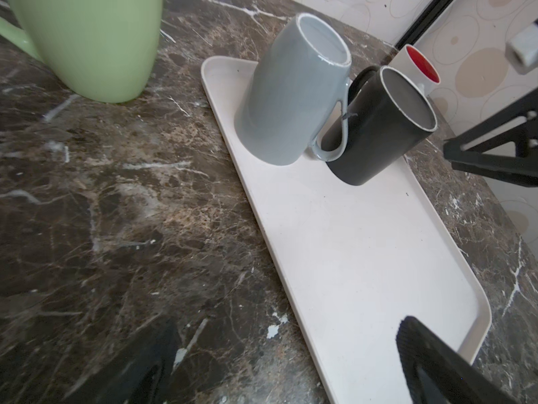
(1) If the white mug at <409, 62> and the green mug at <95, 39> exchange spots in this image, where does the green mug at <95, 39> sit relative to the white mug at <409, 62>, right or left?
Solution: right
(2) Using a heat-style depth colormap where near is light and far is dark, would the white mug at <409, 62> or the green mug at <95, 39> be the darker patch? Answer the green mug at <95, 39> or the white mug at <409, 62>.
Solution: the white mug
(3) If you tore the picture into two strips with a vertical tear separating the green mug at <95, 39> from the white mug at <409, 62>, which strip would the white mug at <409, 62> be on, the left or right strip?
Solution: right
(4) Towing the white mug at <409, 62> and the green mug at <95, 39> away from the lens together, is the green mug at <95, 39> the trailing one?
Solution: yes
